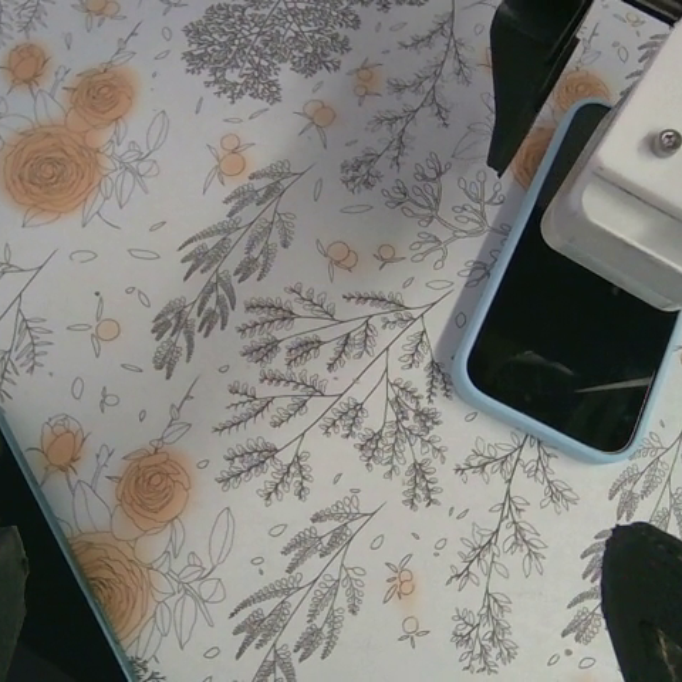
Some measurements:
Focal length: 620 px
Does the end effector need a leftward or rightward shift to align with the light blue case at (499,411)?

right

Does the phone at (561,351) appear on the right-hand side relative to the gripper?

yes

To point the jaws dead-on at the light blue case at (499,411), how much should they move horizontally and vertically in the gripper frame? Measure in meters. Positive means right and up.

(0.073, -0.053)

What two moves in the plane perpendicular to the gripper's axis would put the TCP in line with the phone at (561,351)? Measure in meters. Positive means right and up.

(0.099, -0.035)

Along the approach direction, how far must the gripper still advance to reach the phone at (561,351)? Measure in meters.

0.146

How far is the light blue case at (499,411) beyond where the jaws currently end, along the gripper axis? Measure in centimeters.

13.1

